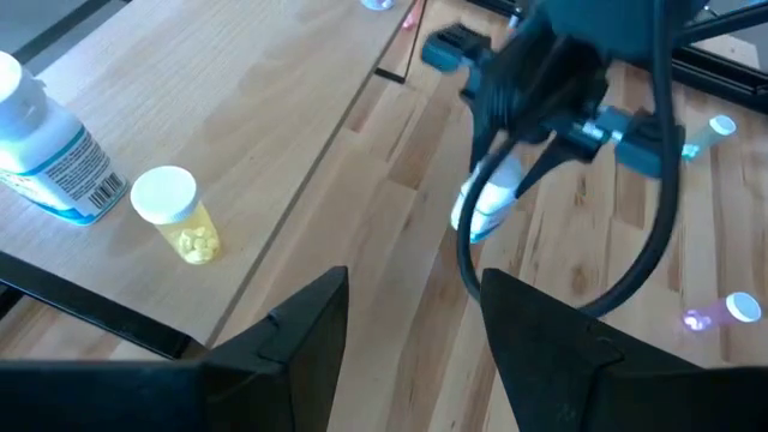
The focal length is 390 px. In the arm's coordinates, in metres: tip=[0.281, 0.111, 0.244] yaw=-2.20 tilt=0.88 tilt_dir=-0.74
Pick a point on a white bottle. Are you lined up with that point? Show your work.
White bottle: pixel (57, 169)
Going straight down, the gripper lands at: (359, 391)
Error right in the image ≈ -0.156 m
Error up in the image ≈ 0.071 m
Image right, in the arm's axes = (cos(yaw), sin(yaw)) = (cos(-2.20), sin(-2.20)) = (-0.589, -0.808)
Image up, in the arm's axes = (-sin(yaw), cos(yaw)) = (0.808, -0.589)
Move = error right · image right + error up · image up = -0.156 · (-0.589, -0.808) + 0.071 · (0.808, -0.589) = (0.149, 0.084) m
Target = tip + move = (0.281, 0.111) + (0.149, 0.084) = (0.430, 0.195) m
Distance to move = √(0.149² + 0.084²) = 0.171 m
Lined up (within 0.02 m)? 0.171 ≥ 0.02, so no
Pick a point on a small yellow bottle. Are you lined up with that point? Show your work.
Small yellow bottle: pixel (166, 203)
Going straight down, the gripper lands at: (359, 391)
Error right in the image ≈ -0.098 m
Error up in the image ≈ 0.049 m
Image right, in the arm's axes = (cos(yaw), sin(yaw)) = (cos(-2.20), sin(-2.20)) = (-0.589, -0.808)
Image up, in the arm's axes = (-sin(yaw), cos(yaw)) = (0.808, -0.589)
Move = error right · image right + error up · image up = -0.098 · (-0.589, -0.808) + 0.049 · (0.808, -0.589) = (0.097, 0.050) m
Target = tip + move = (0.281, 0.111) + (0.097, 0.050) = (0.378, 0.161) m
Distance to move = √(0.097² + 0.050²) = 0.109 m
Lined up (within 0.02 m)? 0.109 ≥ 0.02, so no
